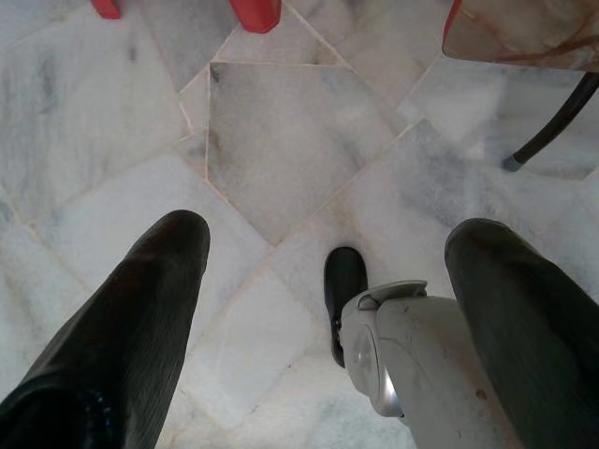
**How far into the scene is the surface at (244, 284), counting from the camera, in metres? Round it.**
It's 0.64 m away.

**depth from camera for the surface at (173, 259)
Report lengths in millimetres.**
Approximately 79 mm.

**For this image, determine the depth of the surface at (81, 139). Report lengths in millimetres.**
Approximately 679 mm.

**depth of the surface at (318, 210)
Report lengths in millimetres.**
That's 639 mm.

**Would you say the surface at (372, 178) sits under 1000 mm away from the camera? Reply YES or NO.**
YES

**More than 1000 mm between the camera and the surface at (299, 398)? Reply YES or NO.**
NO

